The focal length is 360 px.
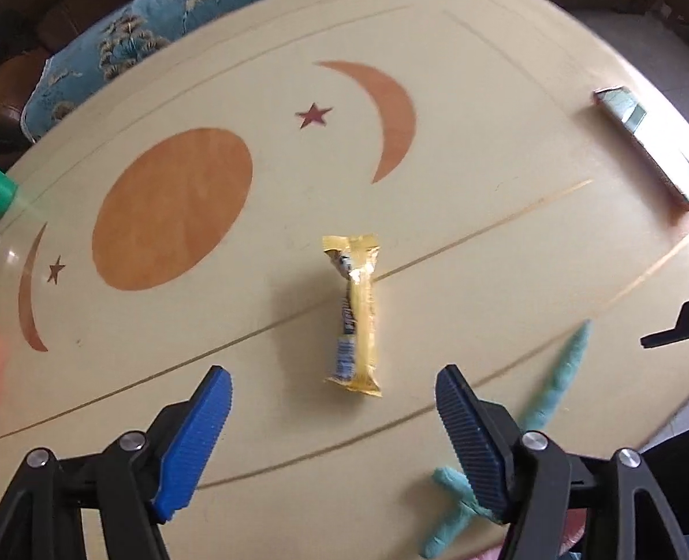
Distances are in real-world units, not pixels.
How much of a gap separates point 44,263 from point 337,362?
0.414 metres

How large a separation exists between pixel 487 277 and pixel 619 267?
126mm

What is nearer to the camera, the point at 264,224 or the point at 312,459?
the point at 312,459

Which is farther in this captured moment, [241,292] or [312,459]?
[241,292]

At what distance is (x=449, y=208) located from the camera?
0.275 meters

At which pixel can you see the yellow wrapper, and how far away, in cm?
(354,312), 22.5 cm

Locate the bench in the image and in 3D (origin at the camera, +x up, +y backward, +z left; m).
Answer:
(510, 81), at (0.219, -0.317, -0.186)

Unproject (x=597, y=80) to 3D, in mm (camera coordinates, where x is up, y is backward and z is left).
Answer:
(246, -304, -317)

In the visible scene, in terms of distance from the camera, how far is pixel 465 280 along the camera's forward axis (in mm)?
252

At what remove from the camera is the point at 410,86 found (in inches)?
13.03

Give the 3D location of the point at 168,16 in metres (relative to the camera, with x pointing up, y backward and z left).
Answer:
(0.717, -0.675, 0.469)

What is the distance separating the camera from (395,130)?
311 millimetres

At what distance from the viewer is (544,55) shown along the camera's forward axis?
32.7cm

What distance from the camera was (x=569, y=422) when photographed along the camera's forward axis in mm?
202

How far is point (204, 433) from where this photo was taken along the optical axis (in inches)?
3.45

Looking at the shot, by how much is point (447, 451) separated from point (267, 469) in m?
0.128

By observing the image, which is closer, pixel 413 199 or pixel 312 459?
pixel 312 459

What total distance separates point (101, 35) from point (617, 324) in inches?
52.09

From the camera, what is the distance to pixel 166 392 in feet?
0.848
